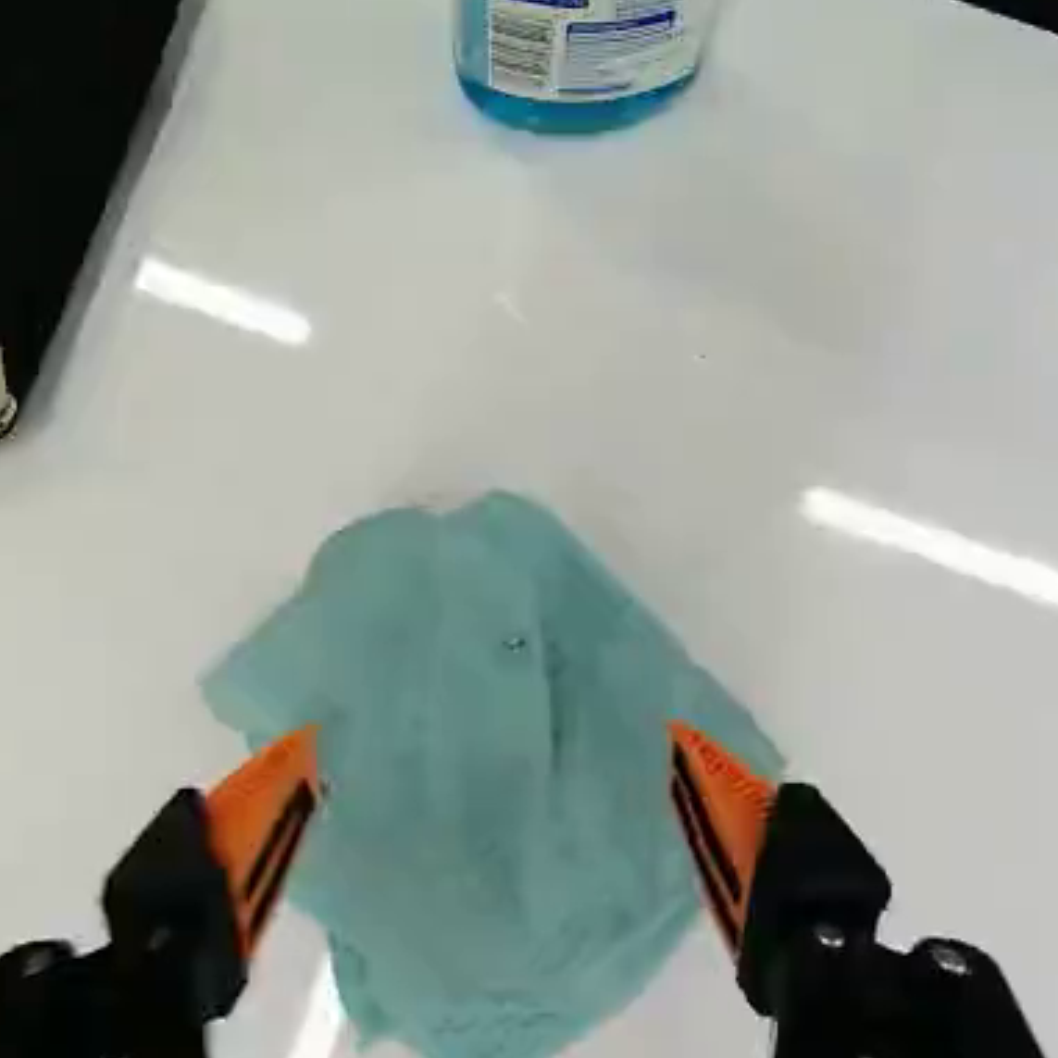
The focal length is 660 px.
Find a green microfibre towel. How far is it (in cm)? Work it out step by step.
Position in the image: (495, 876)
Endpoints: (286, 606), (653, 973)
Size in pixels = √((653 − 286)² + (973 − 606)²) = 519 px
Real size ≈ 21.4 cm
Depth = focal length × real size / size in pixels = 660 × 21.4 / 519 = 27.2 cm
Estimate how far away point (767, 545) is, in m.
0.297
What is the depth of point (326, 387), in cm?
30.1
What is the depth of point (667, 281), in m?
0.306
